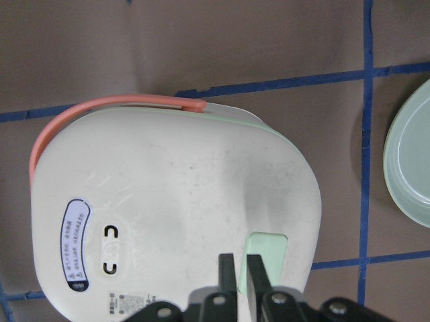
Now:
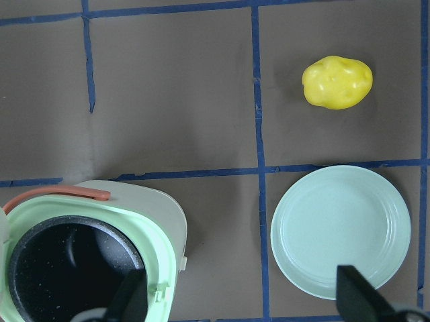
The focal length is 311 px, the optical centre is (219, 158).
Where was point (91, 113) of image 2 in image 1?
[129, 4]
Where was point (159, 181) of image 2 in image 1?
[230, 97]
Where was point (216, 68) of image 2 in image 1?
out of view
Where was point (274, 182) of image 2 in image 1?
[384, 89]
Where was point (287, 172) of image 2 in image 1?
[402, 73]
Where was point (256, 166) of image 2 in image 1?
[361, 68]
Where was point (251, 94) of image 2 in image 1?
out of view
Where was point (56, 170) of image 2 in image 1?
[88, 91]
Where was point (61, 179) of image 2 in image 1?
hidden
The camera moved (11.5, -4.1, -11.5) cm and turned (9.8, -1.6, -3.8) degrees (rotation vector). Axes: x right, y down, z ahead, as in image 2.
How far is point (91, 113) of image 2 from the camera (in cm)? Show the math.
Same point in image 1: (129, 4)
Lens distortion: small
Corrected for the turn = (129, 4) rotated by (-9.8, 1.6, 3.8) degrees = (152, 62)
Shift in x = 152 - 91 = 61 px
Pixels from centre = 152 - 219 = -67 px
Depth = (focal length × move right - pixels from centre × move ahead) / shift = (311 × 11.5 - (-67) × (-11.5)) / 61 = (3576.5 - 770.5) / 61 = 2806 / 61 = 46.0 cm
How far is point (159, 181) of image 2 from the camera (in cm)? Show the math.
Same point in image 1: (230, 97)
Lens distortion: small
Corrected for the turn = (230, 97) rotated by (-9.8, 1.6, 3.8) degrees = (241, 152)
Shift in x = 241 - 159 = 82 px
Pixels from centre = 241 - 219 = 22 px
Depth = (focal length × move right - pixels from centre × move ahead) / shift = (311 × 11.5 - 22 × (-11.5)) / 82 = (3576.5 - (-253)) / 82 = 3829.5 / 82 = 46.7 cm
